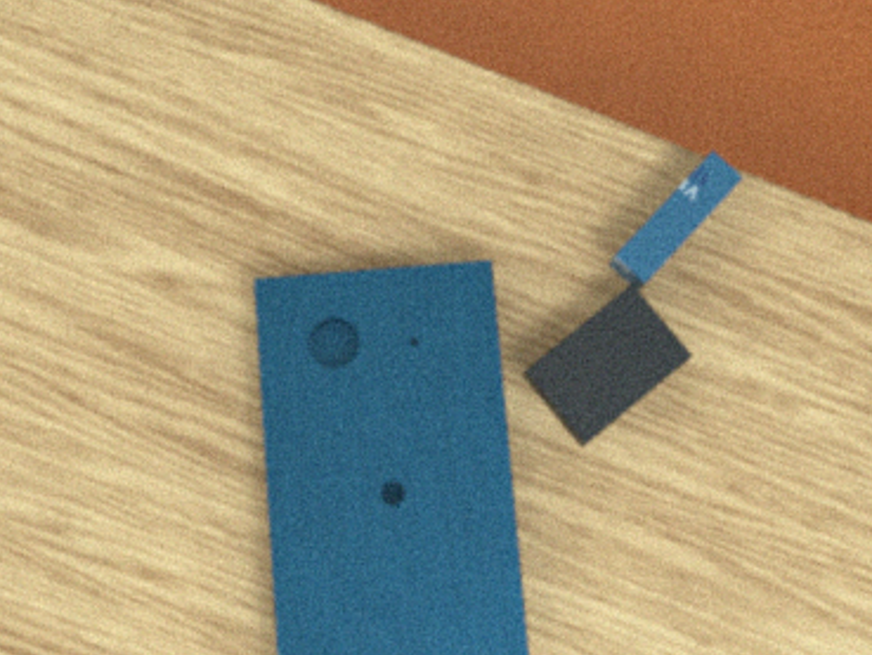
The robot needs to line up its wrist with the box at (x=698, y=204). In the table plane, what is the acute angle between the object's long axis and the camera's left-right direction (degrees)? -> 47
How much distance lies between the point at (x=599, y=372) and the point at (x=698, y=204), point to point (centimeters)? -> 10.5
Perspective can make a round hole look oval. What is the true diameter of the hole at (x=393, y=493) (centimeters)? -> 1.3
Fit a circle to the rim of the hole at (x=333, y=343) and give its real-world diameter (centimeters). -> 2.7
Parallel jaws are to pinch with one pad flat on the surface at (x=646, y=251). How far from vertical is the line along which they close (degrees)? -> 0
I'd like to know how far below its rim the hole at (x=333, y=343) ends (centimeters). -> 1.3
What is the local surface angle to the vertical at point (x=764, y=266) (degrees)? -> 90
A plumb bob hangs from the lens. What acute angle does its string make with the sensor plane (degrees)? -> 82
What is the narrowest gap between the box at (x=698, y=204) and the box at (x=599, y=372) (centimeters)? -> 0.4
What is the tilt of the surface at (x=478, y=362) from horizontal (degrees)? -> 0
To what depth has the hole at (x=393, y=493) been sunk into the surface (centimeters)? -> 1.4
